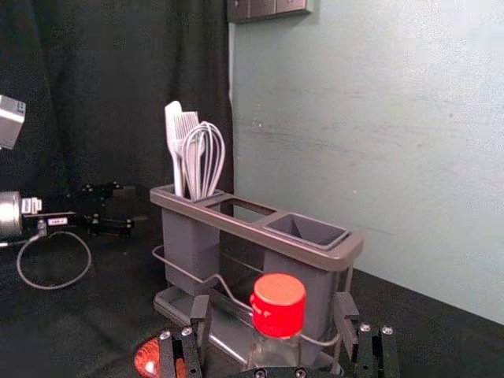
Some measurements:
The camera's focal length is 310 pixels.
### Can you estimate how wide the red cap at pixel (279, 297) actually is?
1.1 inches.

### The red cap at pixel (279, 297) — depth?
6.4 inches.

